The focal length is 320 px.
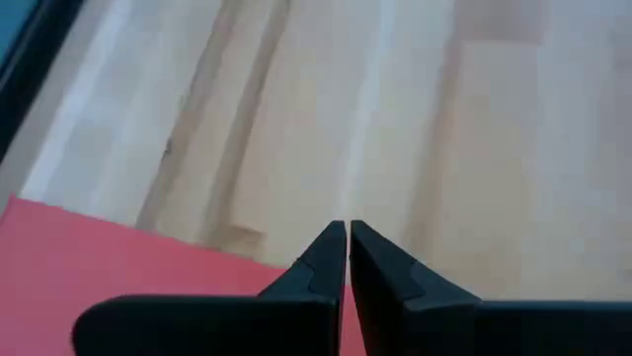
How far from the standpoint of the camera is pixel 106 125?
8.90 inches

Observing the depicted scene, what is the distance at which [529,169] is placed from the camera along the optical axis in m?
0.155

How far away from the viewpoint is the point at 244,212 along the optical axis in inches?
7.19

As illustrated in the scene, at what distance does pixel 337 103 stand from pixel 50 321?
218 mm

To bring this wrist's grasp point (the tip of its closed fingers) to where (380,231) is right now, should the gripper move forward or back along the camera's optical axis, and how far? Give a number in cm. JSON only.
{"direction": "forward", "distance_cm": 5.3}

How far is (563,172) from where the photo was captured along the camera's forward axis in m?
0.151

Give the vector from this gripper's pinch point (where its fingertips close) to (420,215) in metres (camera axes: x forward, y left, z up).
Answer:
(0.051, -0.041, 0.002)

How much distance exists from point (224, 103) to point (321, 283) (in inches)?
6.76

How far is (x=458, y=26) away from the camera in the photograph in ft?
0.607

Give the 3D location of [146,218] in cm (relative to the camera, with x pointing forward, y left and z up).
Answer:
(19.7, 10.7, -2.3)

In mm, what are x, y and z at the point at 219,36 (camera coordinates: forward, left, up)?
(225, 70, 103)

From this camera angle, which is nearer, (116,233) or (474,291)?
(474,291)

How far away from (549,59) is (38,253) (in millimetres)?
330

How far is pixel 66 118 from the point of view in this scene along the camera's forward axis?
0.237m

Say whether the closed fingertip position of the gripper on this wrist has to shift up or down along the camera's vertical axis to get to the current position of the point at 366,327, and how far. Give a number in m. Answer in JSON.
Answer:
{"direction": "down", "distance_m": 0.019}

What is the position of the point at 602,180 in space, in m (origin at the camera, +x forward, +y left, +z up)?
(0.146, -0.131, 0.000)

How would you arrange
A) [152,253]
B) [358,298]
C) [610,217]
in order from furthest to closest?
[152,253] > [610,217] > [358,298]

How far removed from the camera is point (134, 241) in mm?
194

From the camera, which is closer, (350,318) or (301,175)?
(350,318)

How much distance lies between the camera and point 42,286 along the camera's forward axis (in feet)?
0.659

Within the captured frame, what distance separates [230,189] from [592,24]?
0.710 ft

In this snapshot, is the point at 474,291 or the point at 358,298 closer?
the point at 358,298

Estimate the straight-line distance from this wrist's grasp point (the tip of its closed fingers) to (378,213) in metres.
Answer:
0.060

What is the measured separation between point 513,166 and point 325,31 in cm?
13.7

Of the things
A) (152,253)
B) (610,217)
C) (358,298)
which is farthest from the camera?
(152,253)

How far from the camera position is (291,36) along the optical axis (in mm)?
210
